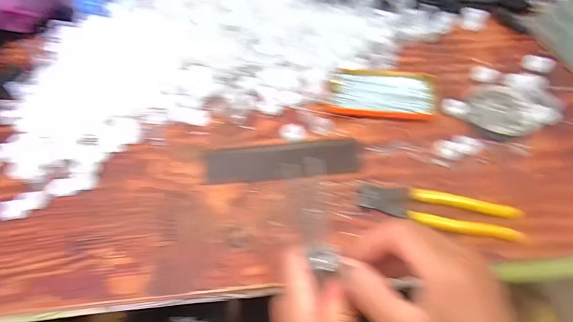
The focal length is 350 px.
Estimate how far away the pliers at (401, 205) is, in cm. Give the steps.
Edges: (356, 199), (525, 236)
Physical span parallel to the image plane ≈ 19.2 cm
Span in the image = √((525 - 356)² + (236 - 199)²) = 173 px
Depth = focal length · physical span / span in the image = 350 · 19.2 / 173 = 38.8 cm
